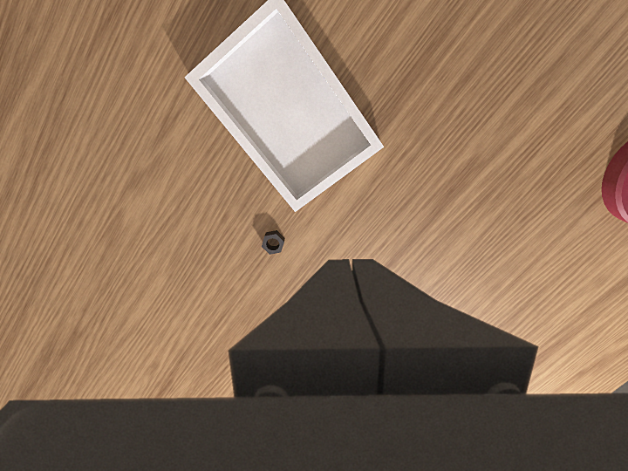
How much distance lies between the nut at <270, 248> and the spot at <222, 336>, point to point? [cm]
12.2 centimetres

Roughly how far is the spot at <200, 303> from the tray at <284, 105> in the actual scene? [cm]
21.6 centimetres

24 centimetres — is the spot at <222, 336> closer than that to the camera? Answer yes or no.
no

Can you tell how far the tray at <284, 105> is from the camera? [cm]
31.0 centimetres

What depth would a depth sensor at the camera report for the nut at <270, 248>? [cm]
35.6 centimetres

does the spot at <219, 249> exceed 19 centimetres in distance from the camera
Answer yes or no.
yes

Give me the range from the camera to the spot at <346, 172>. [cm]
31.7 centimetres

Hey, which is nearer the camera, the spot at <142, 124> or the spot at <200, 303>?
the spot at <142, 124>

